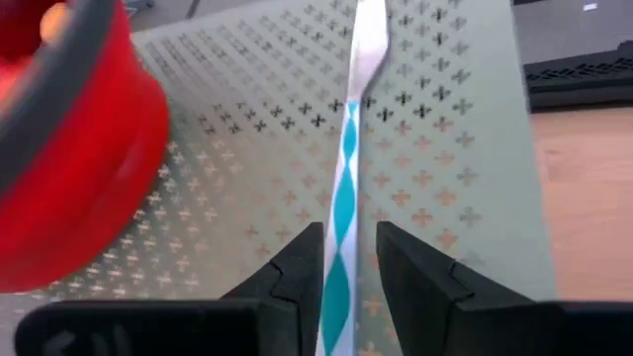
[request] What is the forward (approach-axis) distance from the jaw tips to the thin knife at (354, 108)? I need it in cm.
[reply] 5.5
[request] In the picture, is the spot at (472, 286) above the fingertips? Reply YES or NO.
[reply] NO
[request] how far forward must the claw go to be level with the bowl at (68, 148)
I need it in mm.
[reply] 8
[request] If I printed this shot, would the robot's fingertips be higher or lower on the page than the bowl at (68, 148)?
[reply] lower
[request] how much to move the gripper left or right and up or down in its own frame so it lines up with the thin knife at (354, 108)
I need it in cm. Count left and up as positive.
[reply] [-0.6, +3.5]
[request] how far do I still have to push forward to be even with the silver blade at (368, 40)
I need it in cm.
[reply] 8.3
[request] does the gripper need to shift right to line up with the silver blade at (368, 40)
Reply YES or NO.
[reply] YES
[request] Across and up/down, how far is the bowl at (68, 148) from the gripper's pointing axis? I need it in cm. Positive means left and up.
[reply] [+9.6, +2.8]
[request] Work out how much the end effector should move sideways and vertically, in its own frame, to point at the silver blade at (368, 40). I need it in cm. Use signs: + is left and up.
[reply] [-1.5, +6.6]
